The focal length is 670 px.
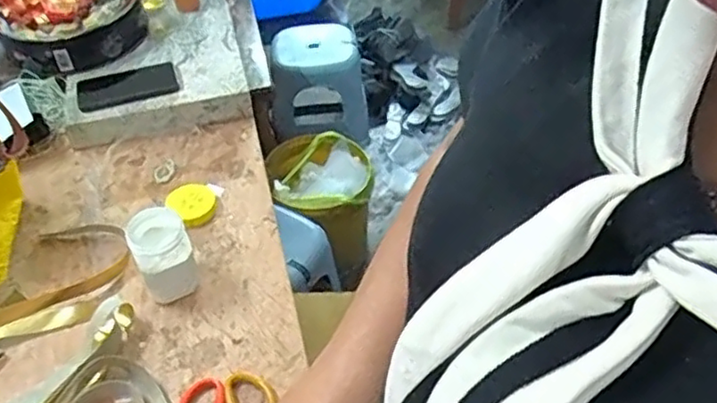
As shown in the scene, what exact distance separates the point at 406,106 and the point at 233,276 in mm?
1402

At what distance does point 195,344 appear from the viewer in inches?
31.27

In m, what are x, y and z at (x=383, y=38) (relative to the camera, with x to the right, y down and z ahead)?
(0.082, -0.556, 2.299)

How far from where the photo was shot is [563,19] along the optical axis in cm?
23.9

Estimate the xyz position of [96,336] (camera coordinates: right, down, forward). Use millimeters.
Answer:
(-309, 160, 769)

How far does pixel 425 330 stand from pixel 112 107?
3.122 ft

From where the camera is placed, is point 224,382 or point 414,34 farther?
point 414,34

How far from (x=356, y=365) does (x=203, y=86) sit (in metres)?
0.809

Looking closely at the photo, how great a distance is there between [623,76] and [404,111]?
1.973 m

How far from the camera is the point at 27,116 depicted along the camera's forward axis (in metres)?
1.142

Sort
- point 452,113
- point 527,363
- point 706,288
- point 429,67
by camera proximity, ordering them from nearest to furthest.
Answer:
1. point 706,288
2. point 527,363
3. point 452,113
4. point 429,67

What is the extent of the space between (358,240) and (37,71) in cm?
79.4

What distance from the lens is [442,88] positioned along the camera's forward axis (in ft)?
7.274

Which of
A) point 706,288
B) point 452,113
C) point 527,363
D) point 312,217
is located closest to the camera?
point 706,288

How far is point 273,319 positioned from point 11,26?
0.748 metres

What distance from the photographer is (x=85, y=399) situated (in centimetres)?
72.6

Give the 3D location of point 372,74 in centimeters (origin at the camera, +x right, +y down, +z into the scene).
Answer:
(4.3, -41.7, 220.8)

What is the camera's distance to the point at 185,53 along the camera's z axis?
1144 millimetres

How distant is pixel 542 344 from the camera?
196 mm

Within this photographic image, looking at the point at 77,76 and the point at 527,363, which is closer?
the point at 527,363

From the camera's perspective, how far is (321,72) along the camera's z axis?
2.040m

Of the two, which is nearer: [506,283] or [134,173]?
[506,283]

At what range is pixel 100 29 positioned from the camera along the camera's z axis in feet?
3.665
